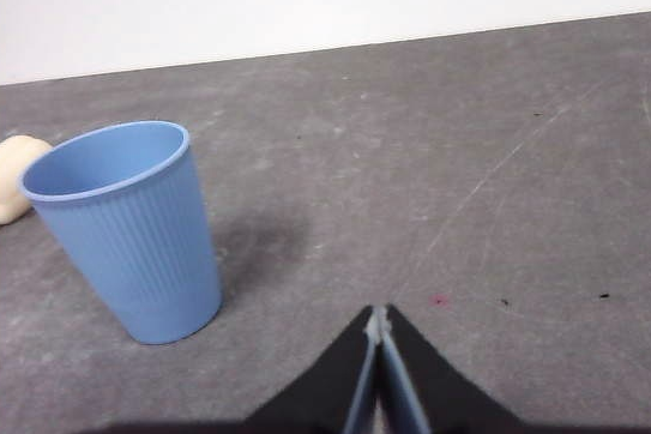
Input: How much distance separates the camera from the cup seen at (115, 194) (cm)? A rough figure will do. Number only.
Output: 24
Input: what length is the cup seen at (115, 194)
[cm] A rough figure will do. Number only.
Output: 12
